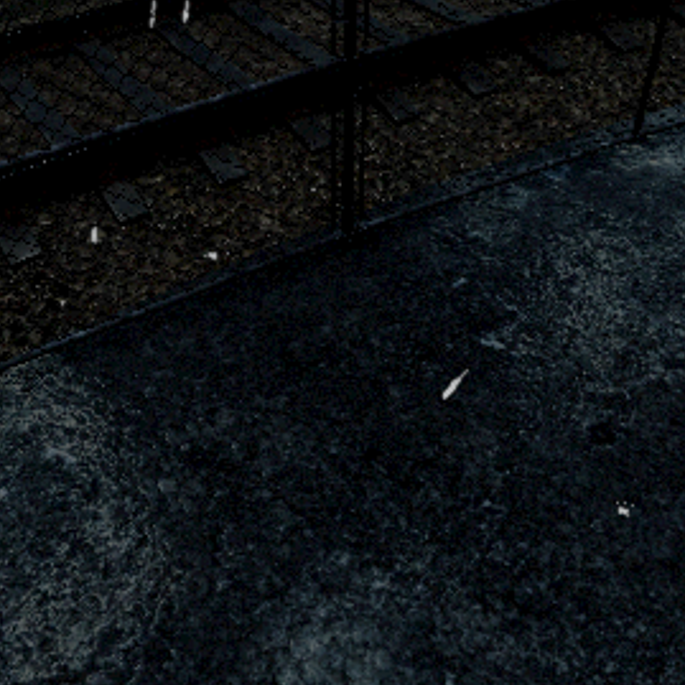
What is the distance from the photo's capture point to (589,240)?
4501mm

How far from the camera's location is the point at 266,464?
3.39 meters

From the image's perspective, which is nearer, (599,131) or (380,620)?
(380,620)

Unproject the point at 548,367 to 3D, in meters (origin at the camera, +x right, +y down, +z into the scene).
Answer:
(0.86, 0.08, 3.83)

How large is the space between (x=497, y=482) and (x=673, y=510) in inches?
24.0

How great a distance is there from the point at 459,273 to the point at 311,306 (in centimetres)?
78

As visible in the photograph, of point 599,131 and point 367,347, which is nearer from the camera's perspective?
point 367,347

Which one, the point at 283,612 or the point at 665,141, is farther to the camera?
the point at 665,141

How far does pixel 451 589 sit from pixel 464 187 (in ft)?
8.32

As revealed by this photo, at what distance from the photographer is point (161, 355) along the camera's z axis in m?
3.81

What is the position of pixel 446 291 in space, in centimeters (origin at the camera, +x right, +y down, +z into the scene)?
(48, -28, 418)

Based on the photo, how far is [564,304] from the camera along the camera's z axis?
4136 mm

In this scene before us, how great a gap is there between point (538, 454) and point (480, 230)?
1490 mm

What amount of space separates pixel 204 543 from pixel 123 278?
1598mm

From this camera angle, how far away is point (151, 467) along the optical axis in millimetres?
3348

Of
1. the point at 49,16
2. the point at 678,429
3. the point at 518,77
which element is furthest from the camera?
the point at 49,16

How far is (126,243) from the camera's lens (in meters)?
4.30

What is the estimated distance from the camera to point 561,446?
3519mm

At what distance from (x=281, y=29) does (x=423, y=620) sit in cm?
476

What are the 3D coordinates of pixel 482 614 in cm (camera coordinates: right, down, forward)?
(43, 87, 300)

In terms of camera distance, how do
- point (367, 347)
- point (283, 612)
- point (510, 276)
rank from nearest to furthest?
point (283, 612)
point (367, 347)
point (510, 276)

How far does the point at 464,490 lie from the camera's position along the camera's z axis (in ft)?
11.0

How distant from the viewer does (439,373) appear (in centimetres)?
379
